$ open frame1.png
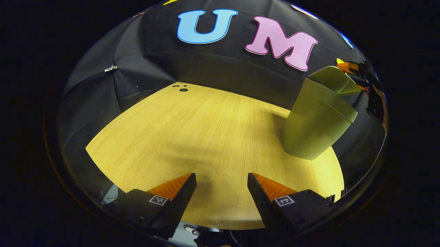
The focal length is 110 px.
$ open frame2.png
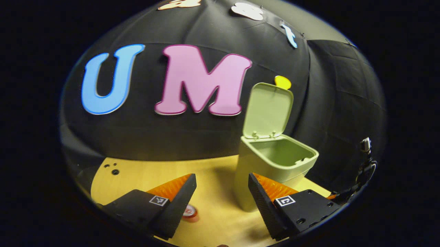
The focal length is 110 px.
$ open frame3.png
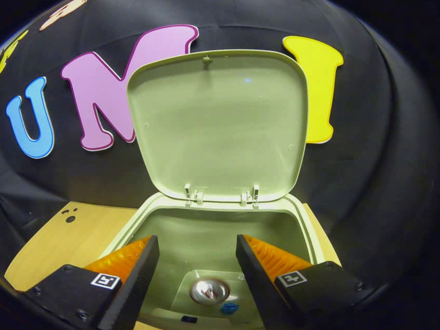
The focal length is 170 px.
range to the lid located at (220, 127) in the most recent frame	6.6 in
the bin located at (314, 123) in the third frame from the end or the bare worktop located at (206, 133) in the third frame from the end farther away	the bare worktop
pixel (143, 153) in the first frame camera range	9.6 in
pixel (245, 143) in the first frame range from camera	13.7 in
